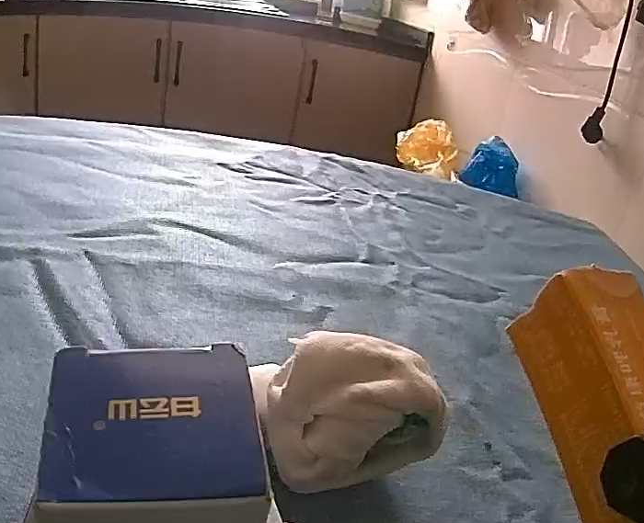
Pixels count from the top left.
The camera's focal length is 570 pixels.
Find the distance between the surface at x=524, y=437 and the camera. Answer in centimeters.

25 centimeters

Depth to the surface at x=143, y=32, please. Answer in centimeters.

139 centimeters

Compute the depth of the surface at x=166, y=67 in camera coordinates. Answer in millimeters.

1443 millimeters

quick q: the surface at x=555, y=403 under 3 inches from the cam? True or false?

false

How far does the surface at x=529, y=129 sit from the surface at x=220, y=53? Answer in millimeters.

850 millimeters

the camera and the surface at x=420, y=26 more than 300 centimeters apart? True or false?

false

